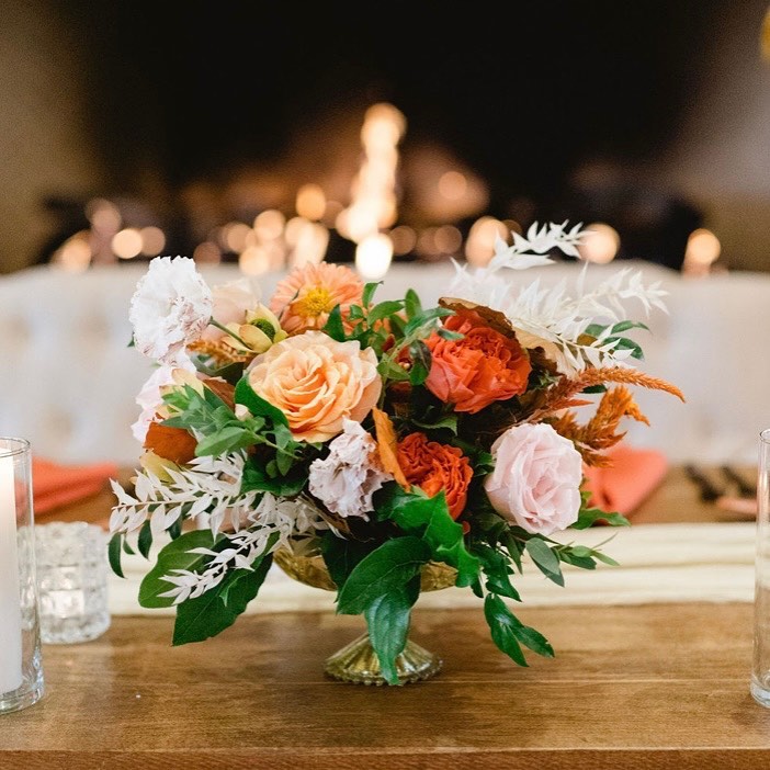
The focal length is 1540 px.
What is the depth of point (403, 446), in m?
1.008
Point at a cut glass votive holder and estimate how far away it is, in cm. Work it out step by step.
Position in the image: (72, 581)
Endpoints: (71, 521), (74, 643)
Apparent size = √((74 − 71)² + (643 − 521)²) = 122 px
True size ≈ 9.4 cm
Depth = focal length × true size ÷ apparent size = 1540 × 9.4 ÷ 122 = 118.7 cm
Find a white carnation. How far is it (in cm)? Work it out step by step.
Position in the image: (169, 308)
Endpoints: (159, 360), (180, 257)
Apparent size = √((180 − 159)² + (360 − 257)²) = 105 px
True size ≈ 6.8 cm
Depth = focal length × true size ÷ apparent size = 1540 × 6.8 ÷ 105 = 99.7 cm
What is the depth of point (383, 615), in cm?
98.2
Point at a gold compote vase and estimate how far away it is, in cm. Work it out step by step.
Position in the image: (361, 647)
Endpoints: (275, 553), (436, 674)
Apparent size = √((436 − 275)² + (674 − 553)²) = 201 px
True size ≈ 14.2 cm
Depth = focal length × true size ÷ apparent size = 1540 × 14.2 ÷ 201 = 108.8 cm
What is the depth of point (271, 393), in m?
0.985
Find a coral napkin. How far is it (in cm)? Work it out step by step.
Position in the image: (625, 478)
Endpoints: (590, 501), (665, 456)
Apparent size = √((665 − 590)² + (501 − 456)²) = 87 px
True size ≈ 8.7 cm
Depth = focal length × true size ÷ apparent size = 1540 × 8.7 ÷ 87 = 154.0 cm
